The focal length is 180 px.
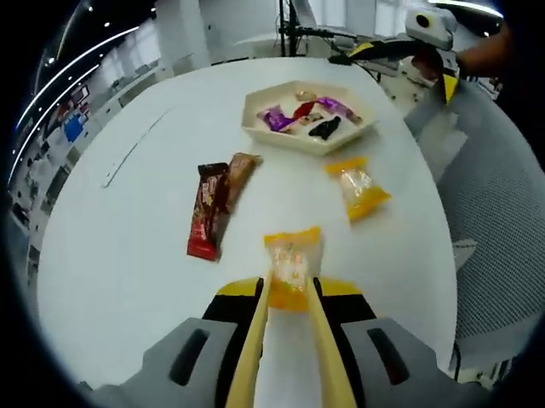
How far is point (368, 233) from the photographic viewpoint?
0.530ft

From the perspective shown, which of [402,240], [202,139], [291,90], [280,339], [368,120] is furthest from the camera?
[291,90]

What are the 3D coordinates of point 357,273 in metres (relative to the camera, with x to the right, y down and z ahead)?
(0.063, 0.063, 0.142)

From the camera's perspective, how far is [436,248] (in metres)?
0.142

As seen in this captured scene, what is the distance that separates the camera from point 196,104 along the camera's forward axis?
356 mm

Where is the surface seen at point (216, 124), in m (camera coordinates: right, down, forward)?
(-0.123, -0.138, 0.285)

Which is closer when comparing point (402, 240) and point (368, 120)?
point (402, 240)

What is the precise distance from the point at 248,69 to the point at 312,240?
631mm

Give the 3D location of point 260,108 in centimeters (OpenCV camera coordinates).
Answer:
(-4.6, -16.8, 29.1)

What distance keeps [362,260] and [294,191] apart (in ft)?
0.327

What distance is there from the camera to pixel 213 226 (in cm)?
16.1

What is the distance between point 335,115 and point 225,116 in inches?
7.85

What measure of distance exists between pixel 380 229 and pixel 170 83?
0.971m

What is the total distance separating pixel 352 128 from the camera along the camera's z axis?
9.14 inches

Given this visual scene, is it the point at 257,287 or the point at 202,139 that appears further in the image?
the point at 202,139

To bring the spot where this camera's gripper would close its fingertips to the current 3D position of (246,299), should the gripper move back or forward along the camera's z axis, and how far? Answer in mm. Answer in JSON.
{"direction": "back", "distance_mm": 46}

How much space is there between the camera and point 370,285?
13.4 cm

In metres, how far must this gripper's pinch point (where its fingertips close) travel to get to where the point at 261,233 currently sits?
0.053

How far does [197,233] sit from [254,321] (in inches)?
4.70

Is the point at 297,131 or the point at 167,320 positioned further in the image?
the point at 297,131

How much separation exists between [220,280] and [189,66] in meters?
4.293

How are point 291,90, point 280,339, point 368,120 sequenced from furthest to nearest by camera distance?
1. point 291,90
2. point 368,120
3. point 280,339

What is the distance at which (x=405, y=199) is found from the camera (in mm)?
180

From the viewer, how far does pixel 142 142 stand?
0.970 ft

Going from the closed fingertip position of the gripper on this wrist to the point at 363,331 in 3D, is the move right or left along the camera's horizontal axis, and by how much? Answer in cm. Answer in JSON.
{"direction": "right", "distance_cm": 3.2}

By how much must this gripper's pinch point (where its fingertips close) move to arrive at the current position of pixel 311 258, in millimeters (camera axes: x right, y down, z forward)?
(23, -5, 11)

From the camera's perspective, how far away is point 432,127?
0.238 m
